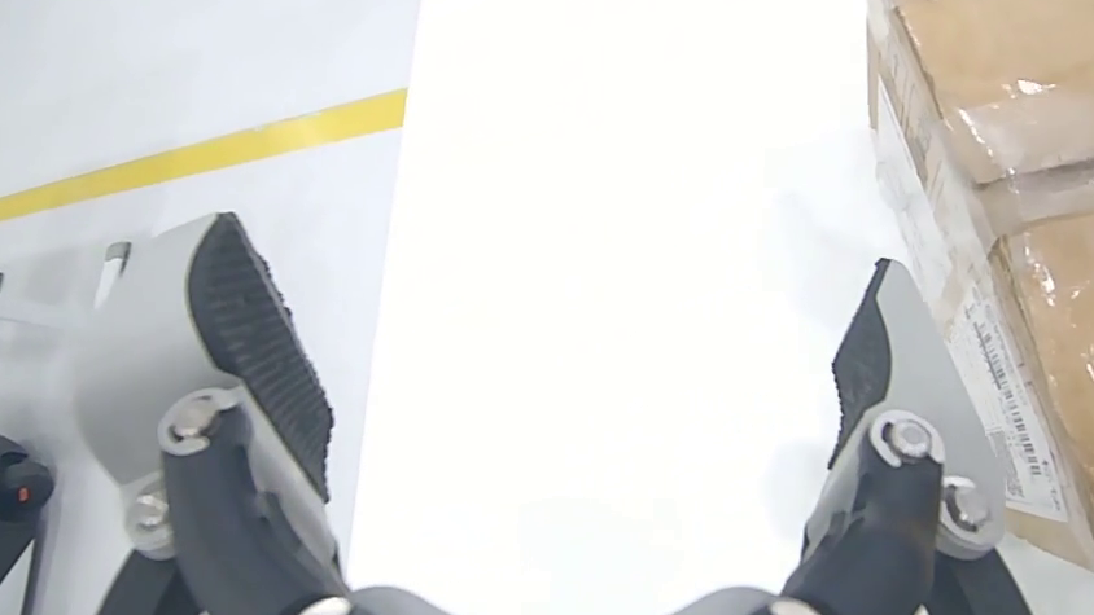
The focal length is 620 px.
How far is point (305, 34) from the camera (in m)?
1.669
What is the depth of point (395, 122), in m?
1.423
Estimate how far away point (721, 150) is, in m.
0.426
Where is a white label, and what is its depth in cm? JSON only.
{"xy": [1025, 483], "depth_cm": 22.2}
